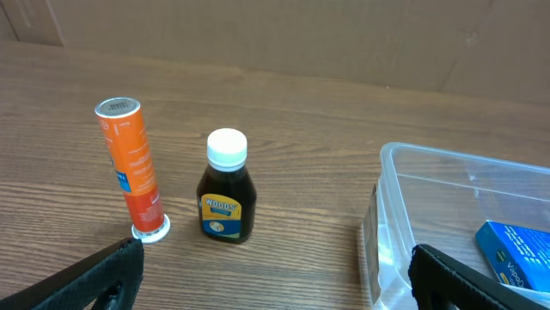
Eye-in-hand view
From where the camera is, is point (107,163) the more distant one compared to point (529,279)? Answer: yes
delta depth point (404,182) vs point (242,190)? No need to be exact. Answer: Close to 4 centimetres.
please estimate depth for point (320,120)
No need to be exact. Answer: The depth is 46 centimetres.
